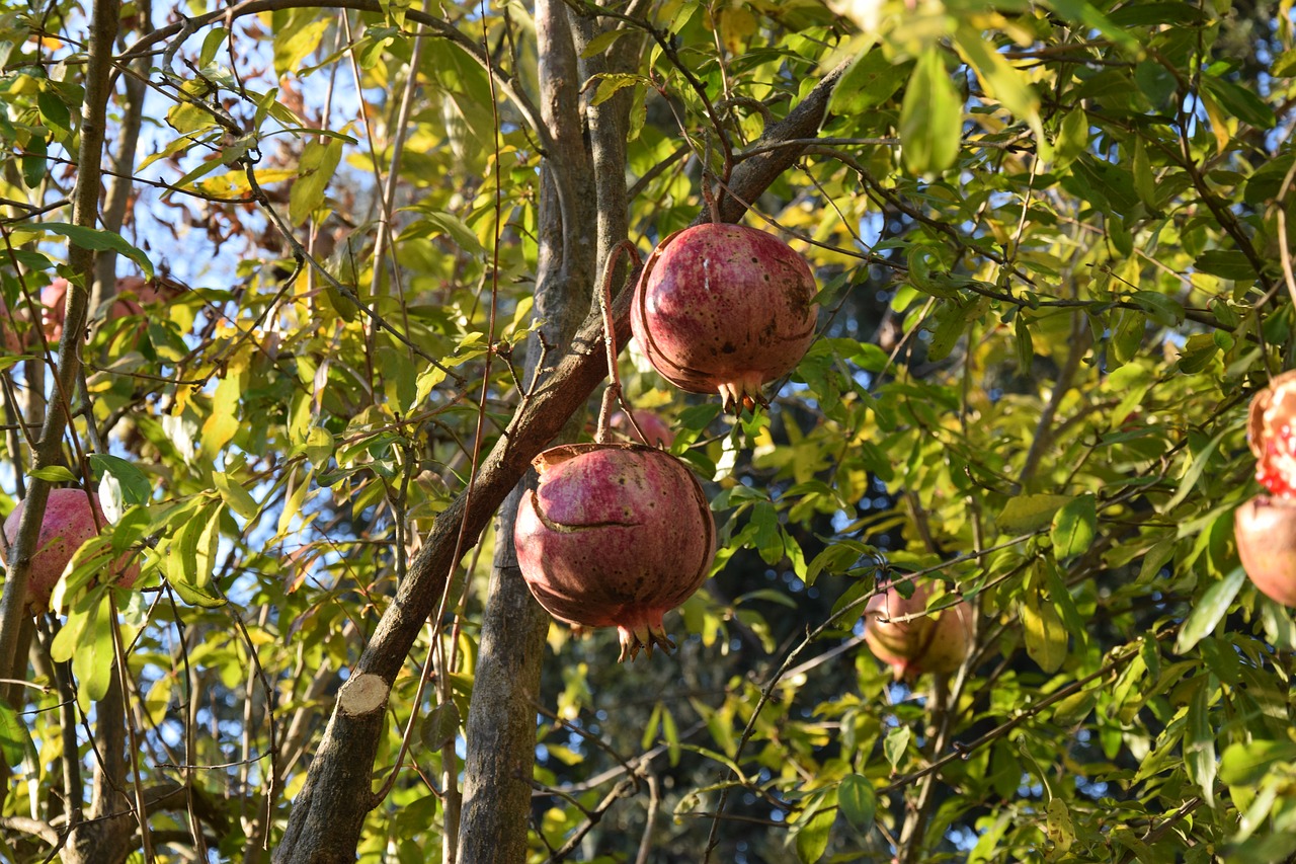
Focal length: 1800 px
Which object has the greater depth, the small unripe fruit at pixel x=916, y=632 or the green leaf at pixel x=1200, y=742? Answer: the small unripe fruit
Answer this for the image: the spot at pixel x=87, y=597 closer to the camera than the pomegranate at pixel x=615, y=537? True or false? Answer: false
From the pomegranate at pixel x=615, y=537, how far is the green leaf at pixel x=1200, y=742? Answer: 30.9 cm
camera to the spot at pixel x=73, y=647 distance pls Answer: 93.6 cm
